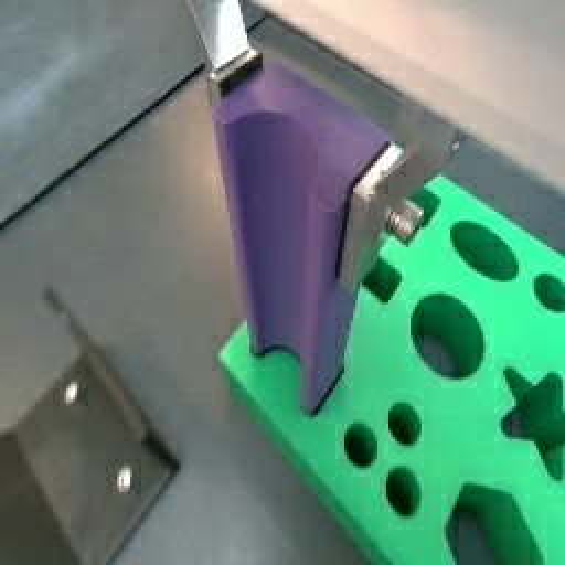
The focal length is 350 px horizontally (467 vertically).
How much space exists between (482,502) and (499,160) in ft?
0.976

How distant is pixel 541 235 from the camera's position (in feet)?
1.138

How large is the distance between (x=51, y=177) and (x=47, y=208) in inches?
1.18

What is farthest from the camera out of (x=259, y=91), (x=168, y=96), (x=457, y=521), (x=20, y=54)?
(x=168, y=96)

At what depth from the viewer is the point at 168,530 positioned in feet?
0.809

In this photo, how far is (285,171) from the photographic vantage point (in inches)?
5.37

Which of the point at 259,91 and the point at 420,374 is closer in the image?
the point at 259,91

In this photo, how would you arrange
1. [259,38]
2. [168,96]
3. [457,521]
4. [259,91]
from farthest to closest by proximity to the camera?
[259,38], [168,96], [457,521], [259,91]

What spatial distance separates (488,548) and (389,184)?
0.236 meters

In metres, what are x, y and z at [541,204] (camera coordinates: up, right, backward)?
(0.063, 0.283, -0.364)

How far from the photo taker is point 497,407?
227 mm

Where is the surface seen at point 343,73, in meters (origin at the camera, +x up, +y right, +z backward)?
(0.214, 0.092, -0.469)

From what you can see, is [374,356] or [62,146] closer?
[374,356]

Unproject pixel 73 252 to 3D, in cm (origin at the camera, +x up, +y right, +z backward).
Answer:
(2.3, -21.0, -35.4)

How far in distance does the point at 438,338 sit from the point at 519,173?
203mm

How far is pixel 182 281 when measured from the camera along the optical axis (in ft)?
1.101

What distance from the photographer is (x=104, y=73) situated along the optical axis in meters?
0.418

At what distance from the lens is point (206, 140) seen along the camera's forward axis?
0.421 m

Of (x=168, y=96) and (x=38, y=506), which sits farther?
(x=168, y=96)

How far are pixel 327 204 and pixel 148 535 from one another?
236 millimetres

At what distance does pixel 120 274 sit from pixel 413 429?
0.283 meters

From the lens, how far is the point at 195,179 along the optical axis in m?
0.393

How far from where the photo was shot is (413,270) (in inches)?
10.79
